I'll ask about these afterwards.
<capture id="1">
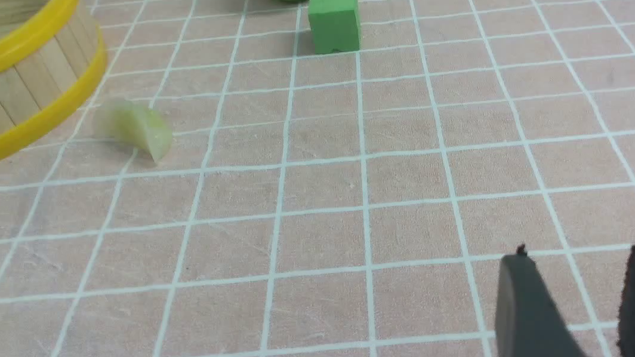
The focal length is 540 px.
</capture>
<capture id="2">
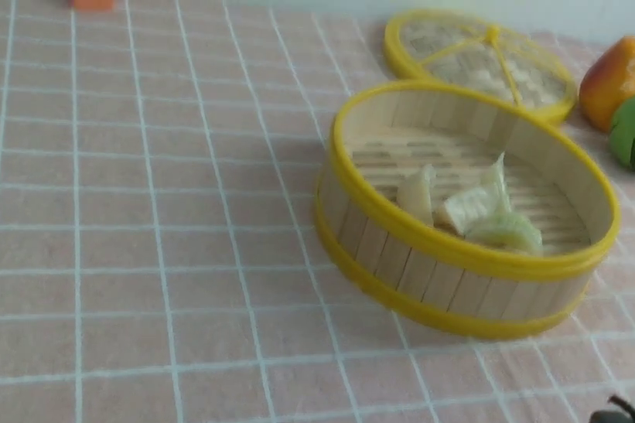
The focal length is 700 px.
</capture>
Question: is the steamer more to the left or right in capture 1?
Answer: Left.

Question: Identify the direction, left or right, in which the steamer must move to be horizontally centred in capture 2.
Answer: Left.

